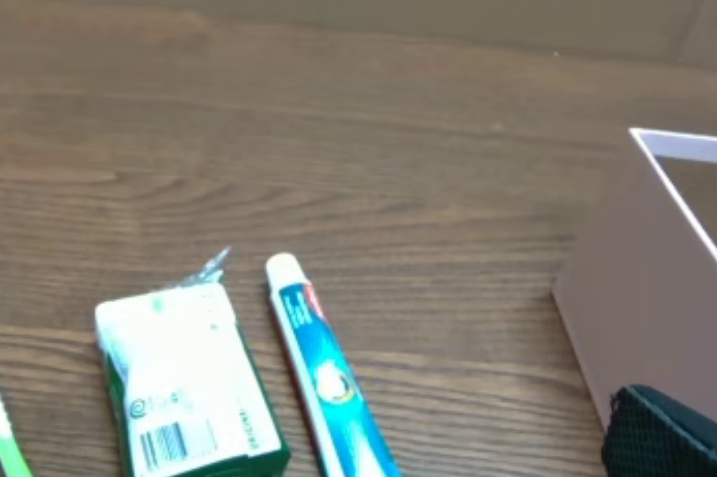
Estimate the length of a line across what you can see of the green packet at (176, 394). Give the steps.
Physical size: about 5.4 cm
Opposite edges: (114, 414), (254, 369)
Size in pixels = sqrt((254 - 114)^2 + (414 - 369)^2) = 147 px
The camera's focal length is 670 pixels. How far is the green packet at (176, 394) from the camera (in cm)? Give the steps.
Depth = focal length * physical size / size in pixels = 670 * 5.4 / 147 = 24.6 cm
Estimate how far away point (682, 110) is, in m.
0.55
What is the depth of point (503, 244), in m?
0.38
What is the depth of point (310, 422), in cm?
26.5
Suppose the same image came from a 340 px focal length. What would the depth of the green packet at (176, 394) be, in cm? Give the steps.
Depth = focal length * physical size / size in pixels = 340 * 5.4 / 147 = 12.5 cm
